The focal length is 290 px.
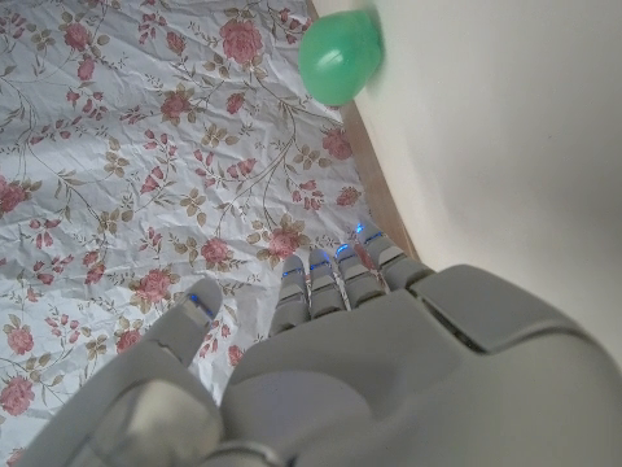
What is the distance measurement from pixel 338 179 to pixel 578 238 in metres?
0.45

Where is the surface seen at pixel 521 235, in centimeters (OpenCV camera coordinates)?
(11.0, 0.1, 14.9)

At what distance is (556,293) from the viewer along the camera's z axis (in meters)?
0.14

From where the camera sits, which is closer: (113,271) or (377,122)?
(377,122)

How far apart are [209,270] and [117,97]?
0.38m

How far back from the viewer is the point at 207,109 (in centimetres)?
57.3

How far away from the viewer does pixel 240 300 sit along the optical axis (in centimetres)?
50.9

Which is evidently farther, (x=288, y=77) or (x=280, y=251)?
(x=288, y=77)

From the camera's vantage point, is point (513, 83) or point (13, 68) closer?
point (513, 83)

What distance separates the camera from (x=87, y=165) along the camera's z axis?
0.57m

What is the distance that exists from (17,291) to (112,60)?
1.419 feet

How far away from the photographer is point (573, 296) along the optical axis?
0.419 feet

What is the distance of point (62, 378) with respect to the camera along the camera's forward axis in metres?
0.52

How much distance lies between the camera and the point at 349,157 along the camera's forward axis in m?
0.56

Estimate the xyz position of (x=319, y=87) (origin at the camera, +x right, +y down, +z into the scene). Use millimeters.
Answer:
(8, -121, 266)

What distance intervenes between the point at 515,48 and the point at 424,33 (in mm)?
77

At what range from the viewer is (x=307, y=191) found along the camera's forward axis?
54.2 cm

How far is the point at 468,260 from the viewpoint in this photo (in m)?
0.21

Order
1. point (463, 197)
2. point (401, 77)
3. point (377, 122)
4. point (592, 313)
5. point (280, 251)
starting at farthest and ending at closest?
point (280, 251) → point (377, 122) → point (401, 77) → point (463, 197) → point (592, 313)

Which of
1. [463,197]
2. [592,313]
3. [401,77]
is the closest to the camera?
[592,313]

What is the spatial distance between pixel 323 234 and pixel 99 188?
0.43m

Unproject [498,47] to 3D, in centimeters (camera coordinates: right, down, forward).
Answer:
(8.5, -7.7, 13.1)

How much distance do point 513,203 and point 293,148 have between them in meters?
0.45
